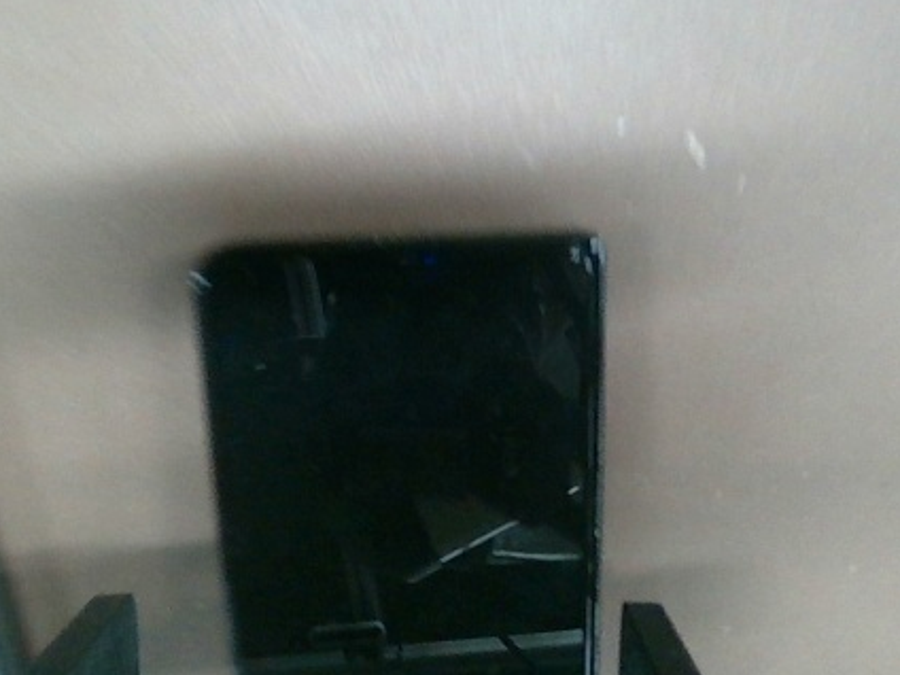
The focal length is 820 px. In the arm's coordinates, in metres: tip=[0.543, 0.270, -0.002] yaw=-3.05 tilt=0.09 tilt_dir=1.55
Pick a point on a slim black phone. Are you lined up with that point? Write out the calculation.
Slim black phone: pixel (406, 387)
Going straight down, the gripper lands at: (388, 620)
Gap right in the picture ~ 0.005 m
Gap up in the picture ~ 0.051 m
Picture right, in the arm's axes = (cos(yaw), sin(yaw)) = (cos(-3.05), sin(-3.05)) = (-0.996, -0.091)
Picture up, in the arm's axes = (-sin(yaw), cos(yaw)) = (0.091, -0.996)
Move = gap right * picture right + gap up * picture up = 0.005 * (-0.996, -0.091) + 0.051 * (0.091, -0.996) = (0.000, -0.051) m
New position = tip + move = (0.543, 0.270) + (0.000, -0.051) = (0.543, 0.219) m
Length of the move = sqrt(0.000**2 + (-0.051)**2) = 0.051 m
Lined up (within 0.02 m)? 0.051 >= 0.02, so no
